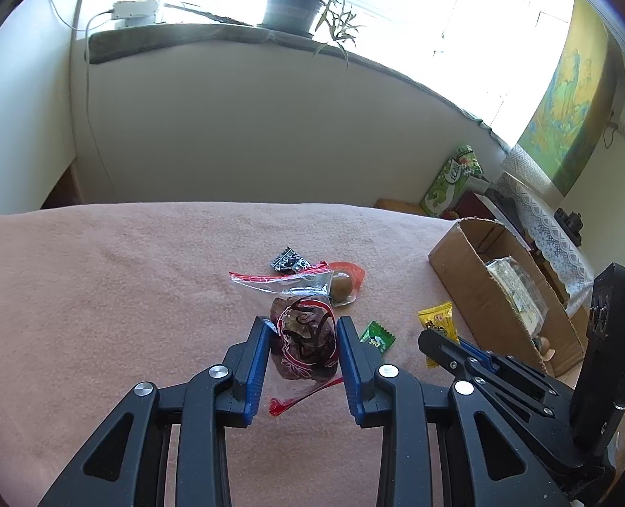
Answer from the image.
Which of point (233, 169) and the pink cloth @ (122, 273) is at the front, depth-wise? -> The pink cloth @ (122, 273)
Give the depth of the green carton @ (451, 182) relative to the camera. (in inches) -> 31.7 inches
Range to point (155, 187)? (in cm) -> 55.5 centimeters
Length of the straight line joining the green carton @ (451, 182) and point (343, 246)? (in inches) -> 30.5 inches
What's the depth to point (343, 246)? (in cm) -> 25.1 centimeters
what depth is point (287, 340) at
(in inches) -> 4.2 inches
